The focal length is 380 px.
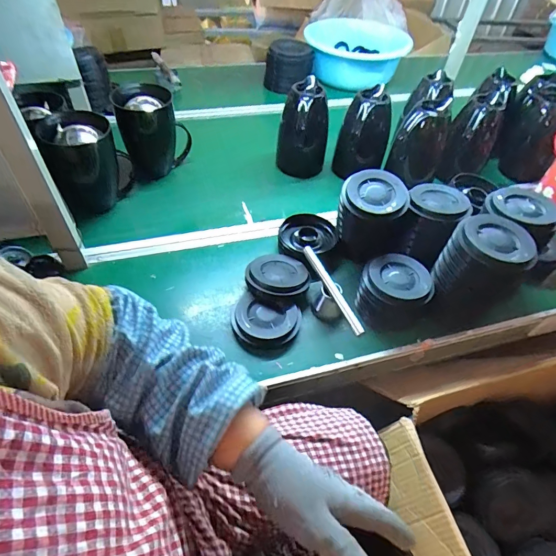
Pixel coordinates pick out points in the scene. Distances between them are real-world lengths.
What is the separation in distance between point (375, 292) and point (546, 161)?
28.10 inches

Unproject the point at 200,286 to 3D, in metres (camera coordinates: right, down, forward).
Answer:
(-0.150, 0.016, 0.725)

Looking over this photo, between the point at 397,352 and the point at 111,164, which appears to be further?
the point at 111,164

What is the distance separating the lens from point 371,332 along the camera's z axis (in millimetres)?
687

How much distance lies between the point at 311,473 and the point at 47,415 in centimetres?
20.5

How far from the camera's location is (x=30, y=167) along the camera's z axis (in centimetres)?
57.9

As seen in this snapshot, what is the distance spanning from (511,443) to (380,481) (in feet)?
1.131

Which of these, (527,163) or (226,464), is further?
(527,163)

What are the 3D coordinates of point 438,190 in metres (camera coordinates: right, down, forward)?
(0.316, -0.172, 0.742)

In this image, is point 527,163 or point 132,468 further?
point 527,163

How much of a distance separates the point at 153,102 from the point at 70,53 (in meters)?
0.283

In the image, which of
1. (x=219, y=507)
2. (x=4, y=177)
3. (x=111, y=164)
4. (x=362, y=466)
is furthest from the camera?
(x=111, y=164)

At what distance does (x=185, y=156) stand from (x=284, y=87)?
21.43 inches

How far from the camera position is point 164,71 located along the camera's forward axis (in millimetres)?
1164

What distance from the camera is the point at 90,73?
43.59 inches

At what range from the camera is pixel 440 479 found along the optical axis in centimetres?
69.3

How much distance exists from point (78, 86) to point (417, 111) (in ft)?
2.751

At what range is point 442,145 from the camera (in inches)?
34.95

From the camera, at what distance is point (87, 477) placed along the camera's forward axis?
0.232m

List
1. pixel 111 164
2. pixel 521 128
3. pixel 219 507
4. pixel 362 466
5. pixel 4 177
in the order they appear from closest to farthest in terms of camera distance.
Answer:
pixel 219 507, pixel 362 466, pixel 4 177, pixel 111 164, pixel 521 128

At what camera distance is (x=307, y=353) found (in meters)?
0.648

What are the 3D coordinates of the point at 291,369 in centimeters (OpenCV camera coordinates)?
(2.2, 15.2, 62.8)

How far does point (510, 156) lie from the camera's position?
1.063m
